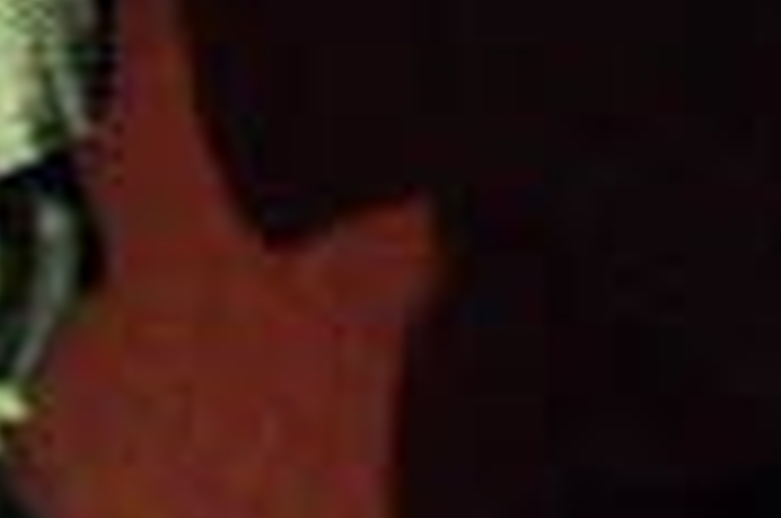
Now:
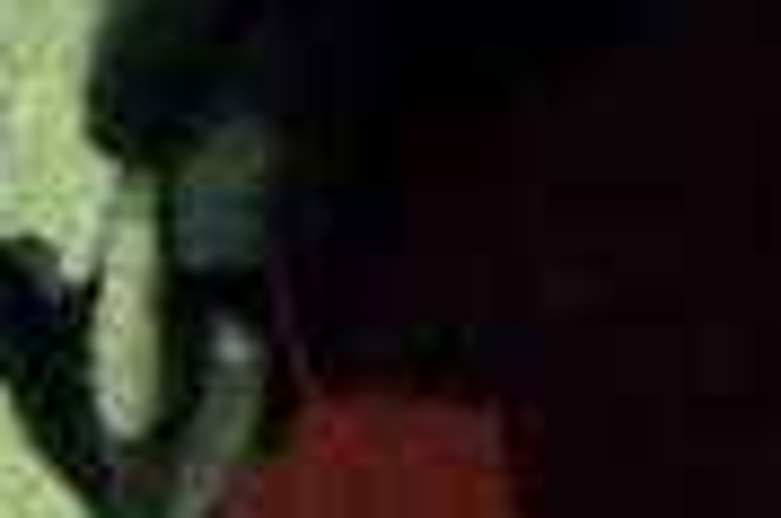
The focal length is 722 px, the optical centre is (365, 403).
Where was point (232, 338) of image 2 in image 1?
[50, 213]
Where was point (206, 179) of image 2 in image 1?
out of view
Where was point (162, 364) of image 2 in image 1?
out of view
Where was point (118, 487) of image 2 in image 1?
out of view
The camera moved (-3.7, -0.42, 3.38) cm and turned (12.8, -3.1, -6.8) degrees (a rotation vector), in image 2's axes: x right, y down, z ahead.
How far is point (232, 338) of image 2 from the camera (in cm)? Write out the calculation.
Match in image 1: (50, 213)
Lens distortion: too large to triangulate
Depth: about 13.1 cm
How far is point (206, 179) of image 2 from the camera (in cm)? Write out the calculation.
Match in image 1: out of view, so can't triangulate
Depth: about 10.2 cm
